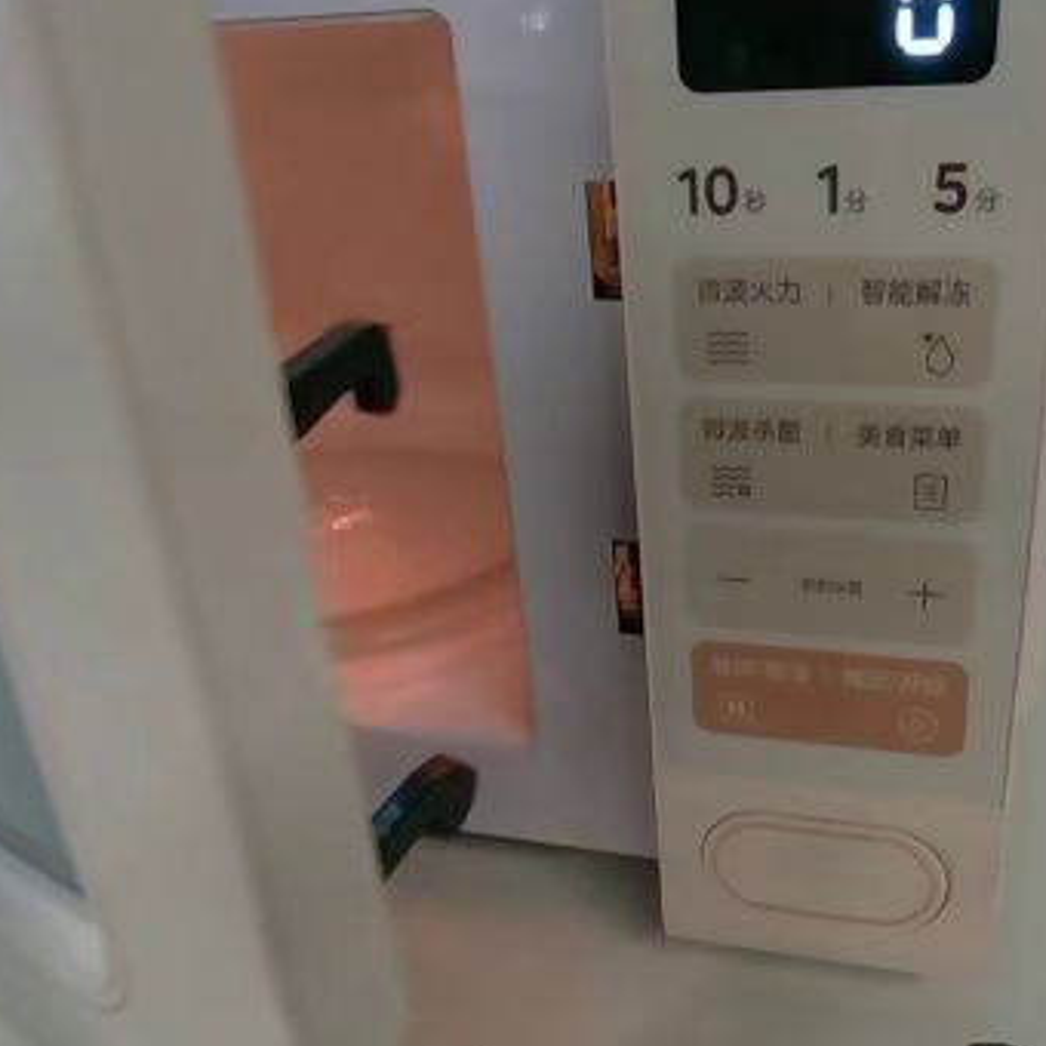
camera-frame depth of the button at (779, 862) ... 28.1 cm
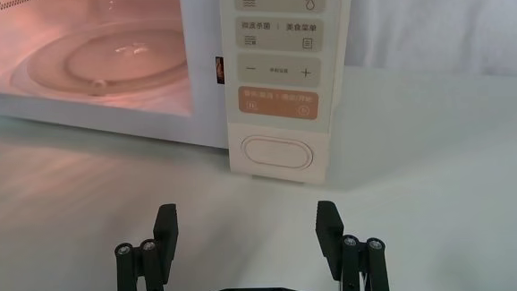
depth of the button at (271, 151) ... 28.2 cm
